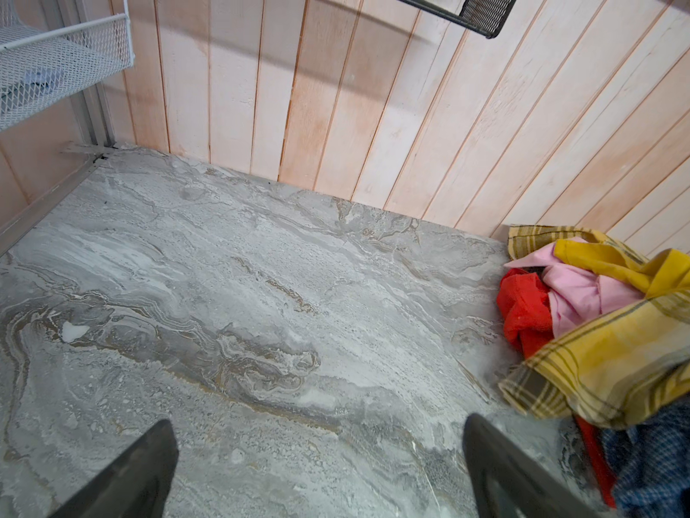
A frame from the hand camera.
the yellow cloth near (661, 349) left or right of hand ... right
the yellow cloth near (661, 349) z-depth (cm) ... 26.4
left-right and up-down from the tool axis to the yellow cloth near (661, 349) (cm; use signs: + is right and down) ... 31.5, 9.4
